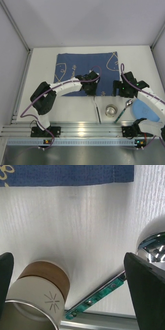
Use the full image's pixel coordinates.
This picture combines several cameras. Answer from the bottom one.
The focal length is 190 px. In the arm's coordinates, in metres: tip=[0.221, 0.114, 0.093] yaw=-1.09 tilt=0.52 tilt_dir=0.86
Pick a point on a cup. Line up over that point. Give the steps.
Cup: at (39, 285)
Spot straight below the gripper: (83, 219)
Offset right in the image ≈ -0.041 m
Offset up in the image ≈ -0.063 m
Image right, in the arm's axes = (cos(yaw), sin(yaw)) = (cos(-1.09), sin(-1.09)) = (0.462, -0.887)
Image up, in the arm's axes = (-sin(yaw), cos(yaw)) = (0.887, 0.462)
Move = offset right × image right + offset up × image up = -0.041 × (0.462, -0.887) + (-0.063) × (0.887, 0.462) = (-0.075, 0.007) m
Target = tip + move = (0.221, 0.114) + (-0.075, 0.007) = (0.146, 0.121) m
Distance to move = √((-0.075)² + 0.007²) = 0.075 m
Lined up before the move (within 0.02 m)? 0.075 ≥ 0.02, so no
